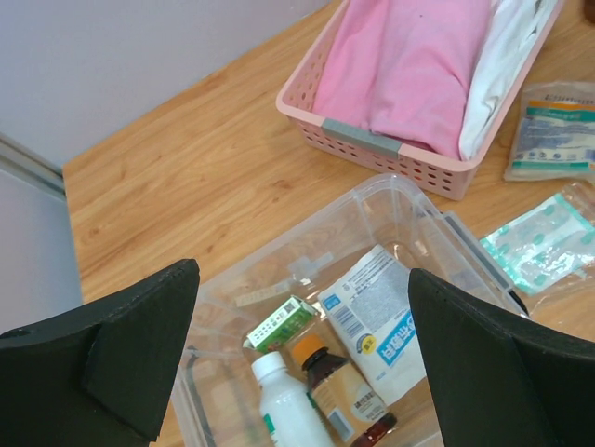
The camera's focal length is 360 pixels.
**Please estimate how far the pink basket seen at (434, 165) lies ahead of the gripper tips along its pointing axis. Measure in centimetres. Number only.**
15.2

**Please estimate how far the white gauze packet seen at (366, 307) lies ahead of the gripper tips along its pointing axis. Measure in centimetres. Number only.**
7.7

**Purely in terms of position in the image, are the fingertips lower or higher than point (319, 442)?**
higher

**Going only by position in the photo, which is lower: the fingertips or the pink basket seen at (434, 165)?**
the fingertips

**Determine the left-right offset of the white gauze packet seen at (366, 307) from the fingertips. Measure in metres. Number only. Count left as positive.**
-0.057

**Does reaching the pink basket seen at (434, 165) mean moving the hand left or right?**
right

